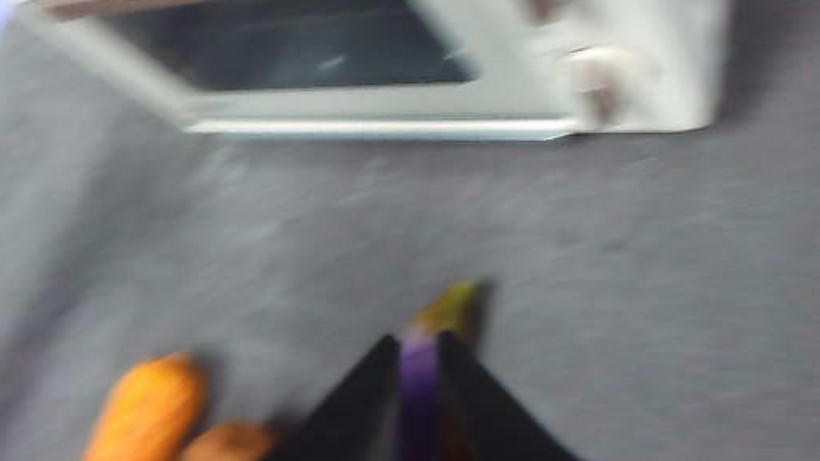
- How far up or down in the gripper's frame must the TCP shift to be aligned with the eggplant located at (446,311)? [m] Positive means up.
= -0.12
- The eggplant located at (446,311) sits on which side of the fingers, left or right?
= right
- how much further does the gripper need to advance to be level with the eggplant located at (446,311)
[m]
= 0.22
